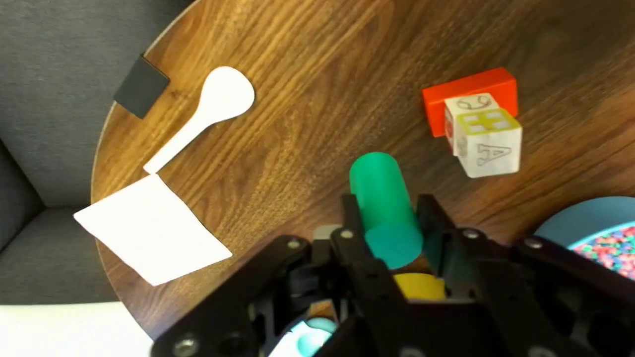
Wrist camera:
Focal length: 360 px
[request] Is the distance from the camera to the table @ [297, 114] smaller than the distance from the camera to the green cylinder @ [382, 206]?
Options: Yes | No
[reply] No
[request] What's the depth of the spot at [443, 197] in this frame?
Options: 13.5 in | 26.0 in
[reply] 13.5 in
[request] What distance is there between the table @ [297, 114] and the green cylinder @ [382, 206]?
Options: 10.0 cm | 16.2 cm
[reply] 16.2 cm
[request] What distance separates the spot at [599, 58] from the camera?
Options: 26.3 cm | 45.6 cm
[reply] 26.3 cm
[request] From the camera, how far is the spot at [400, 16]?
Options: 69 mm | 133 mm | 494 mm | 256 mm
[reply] 256 mm
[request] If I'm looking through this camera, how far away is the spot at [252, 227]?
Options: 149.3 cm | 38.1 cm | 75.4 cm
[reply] 38.1 cm
